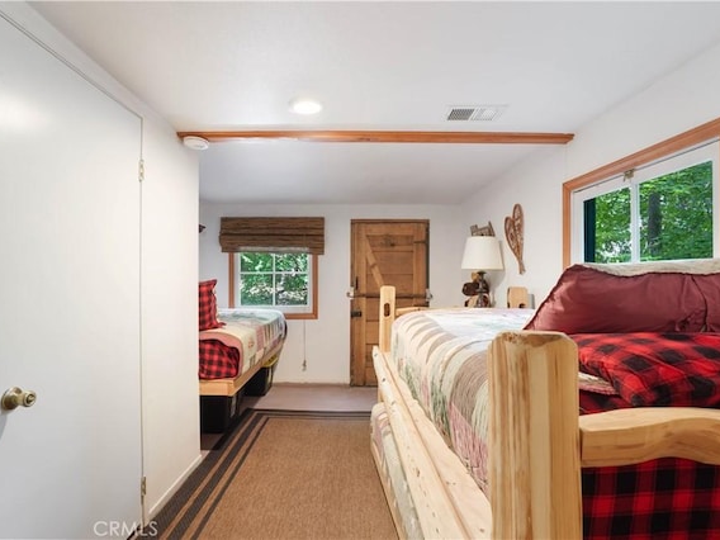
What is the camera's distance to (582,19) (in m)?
1.09

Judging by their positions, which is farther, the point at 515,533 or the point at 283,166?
the point at 283,166

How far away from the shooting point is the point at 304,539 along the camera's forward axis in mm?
1601

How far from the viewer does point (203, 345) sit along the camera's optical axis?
7.65ft

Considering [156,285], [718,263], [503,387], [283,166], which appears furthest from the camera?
[283,166]

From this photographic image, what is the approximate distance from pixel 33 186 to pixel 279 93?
1006mm

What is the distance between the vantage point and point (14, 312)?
0.97m

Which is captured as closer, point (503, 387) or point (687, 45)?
point (503, 387)

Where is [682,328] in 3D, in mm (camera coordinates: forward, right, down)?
(764, 727, 133)

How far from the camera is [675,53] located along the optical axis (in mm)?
1267

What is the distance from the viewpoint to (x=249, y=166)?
264 centimetres

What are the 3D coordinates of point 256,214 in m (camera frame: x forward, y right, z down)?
(4.06, -1.31, -0.69)

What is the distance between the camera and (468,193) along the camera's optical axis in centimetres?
357

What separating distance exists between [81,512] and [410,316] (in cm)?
167

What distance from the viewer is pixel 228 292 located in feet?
13.5

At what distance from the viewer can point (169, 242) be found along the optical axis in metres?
1.82

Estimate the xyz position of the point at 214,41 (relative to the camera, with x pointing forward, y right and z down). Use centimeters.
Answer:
(116, -53, -82)

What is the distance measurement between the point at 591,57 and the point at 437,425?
58.3 inches

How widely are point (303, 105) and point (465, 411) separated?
151 centimetres

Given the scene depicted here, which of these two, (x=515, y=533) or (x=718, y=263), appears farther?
(x=718, y=263)

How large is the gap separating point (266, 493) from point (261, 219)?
294cm

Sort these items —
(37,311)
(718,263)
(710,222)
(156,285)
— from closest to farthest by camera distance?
(718,263) < (37,311) < (710,222) < (156,285)

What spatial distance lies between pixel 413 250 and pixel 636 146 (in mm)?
2684
